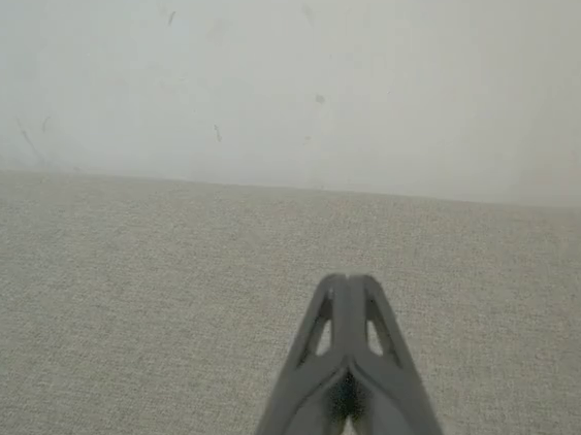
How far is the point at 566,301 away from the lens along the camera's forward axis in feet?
0.987

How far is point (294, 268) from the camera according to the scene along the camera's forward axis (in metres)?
0.343

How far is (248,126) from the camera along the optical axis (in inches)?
23.46

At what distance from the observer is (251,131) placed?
0.598 metres

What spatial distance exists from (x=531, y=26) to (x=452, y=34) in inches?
2.88

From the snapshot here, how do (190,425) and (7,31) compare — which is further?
(7,31)

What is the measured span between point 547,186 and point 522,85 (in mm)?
121

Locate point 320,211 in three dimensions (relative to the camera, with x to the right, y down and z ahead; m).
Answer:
(0.025, -0.004, 0.418)

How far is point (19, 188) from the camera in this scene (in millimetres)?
493

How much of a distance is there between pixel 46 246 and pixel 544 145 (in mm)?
469

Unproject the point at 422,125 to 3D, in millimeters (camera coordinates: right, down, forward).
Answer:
(141, -99, 536)

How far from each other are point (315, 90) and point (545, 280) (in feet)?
1.057

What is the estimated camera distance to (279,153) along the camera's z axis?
60.3 centimetres

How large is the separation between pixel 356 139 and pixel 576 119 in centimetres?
23.0

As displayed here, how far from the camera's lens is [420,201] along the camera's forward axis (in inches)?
17.06

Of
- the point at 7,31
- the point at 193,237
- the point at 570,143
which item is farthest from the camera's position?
the point at 7,31

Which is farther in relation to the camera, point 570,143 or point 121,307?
point 570,143

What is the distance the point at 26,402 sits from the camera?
0.261 m

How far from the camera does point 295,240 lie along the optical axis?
1.227 ft

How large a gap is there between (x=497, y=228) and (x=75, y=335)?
0.981 ft

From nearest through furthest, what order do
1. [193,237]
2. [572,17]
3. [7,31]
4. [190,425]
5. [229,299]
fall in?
1. [190,425]
2. [229,299]
3. [193,237]
4. [572,17]
5. [7,31]

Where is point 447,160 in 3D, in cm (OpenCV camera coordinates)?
(17.3, -6.3, 55.0)

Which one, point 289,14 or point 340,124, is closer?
point 289,14
